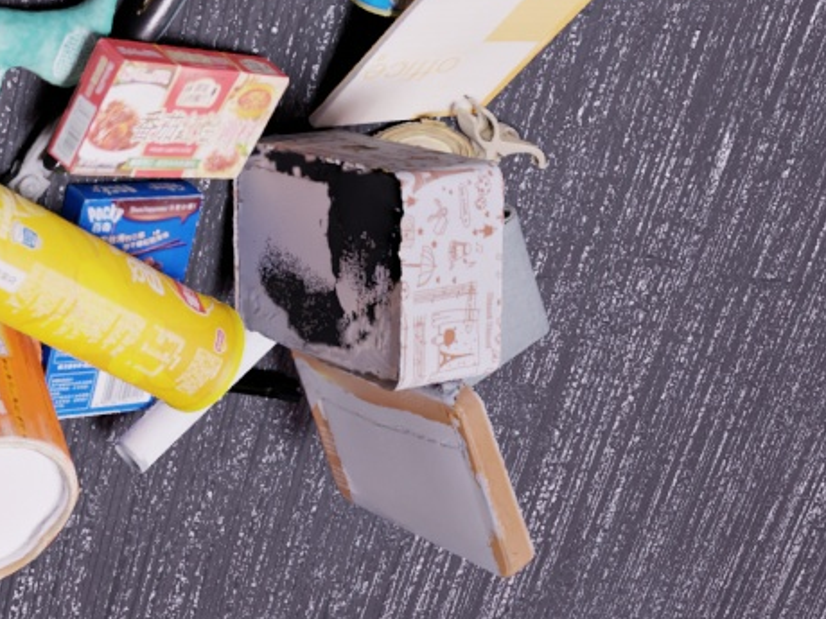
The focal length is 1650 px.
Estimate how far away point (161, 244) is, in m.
1.013
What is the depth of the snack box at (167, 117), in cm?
96.0
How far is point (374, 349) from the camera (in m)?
0.959
